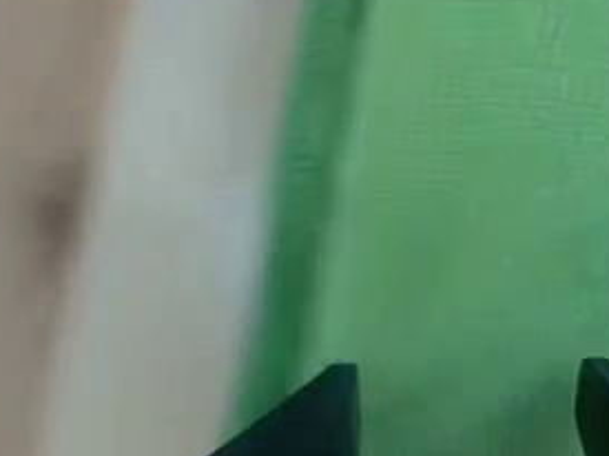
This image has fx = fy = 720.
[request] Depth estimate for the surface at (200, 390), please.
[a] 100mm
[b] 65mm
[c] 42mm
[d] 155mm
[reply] d
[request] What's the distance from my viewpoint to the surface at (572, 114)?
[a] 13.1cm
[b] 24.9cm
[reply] a
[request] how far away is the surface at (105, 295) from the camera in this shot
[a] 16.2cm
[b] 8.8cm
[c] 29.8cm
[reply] a
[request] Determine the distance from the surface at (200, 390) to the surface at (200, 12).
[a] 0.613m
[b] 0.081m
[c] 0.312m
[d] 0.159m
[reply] b
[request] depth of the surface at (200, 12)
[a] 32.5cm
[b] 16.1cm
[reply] b
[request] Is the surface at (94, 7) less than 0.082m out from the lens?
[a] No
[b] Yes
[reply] a
